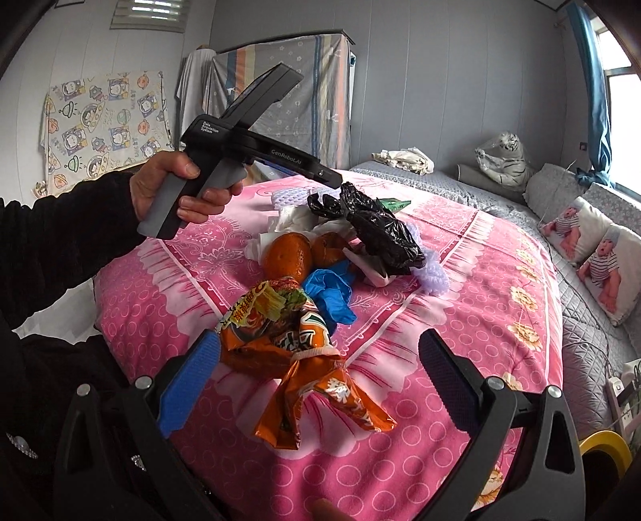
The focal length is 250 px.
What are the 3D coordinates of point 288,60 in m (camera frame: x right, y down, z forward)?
(-0.284, -1.793, 1.654)

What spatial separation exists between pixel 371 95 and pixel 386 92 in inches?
6.04

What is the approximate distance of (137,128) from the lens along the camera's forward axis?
6.138 feet

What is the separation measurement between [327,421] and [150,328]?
0.177 meters

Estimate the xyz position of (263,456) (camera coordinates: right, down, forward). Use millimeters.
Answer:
(-34, 116, 109)

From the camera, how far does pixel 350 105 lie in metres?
2.012

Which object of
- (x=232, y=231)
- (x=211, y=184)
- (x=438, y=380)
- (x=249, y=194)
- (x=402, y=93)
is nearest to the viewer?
(x=438, y=380)

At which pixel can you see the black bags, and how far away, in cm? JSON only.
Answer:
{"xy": [377, 233], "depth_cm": 23.5}

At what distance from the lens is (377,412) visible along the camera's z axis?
0.389 feet

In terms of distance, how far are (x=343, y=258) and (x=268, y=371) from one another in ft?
0.512

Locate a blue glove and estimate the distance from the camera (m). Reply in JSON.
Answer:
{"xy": [329, 293], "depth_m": 0.212}

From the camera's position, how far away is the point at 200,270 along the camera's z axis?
10.25 inches

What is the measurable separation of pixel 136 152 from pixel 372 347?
9.990 feet

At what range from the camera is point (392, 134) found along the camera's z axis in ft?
6.983

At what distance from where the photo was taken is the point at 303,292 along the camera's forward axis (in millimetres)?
166

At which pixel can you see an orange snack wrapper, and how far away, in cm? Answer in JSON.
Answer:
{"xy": [297, 353], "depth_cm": 12.7}

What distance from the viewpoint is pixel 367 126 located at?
2.182 meters

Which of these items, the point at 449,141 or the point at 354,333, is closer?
the point at 354,333

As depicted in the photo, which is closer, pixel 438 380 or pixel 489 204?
pixel 438 380

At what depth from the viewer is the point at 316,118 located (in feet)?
6.057
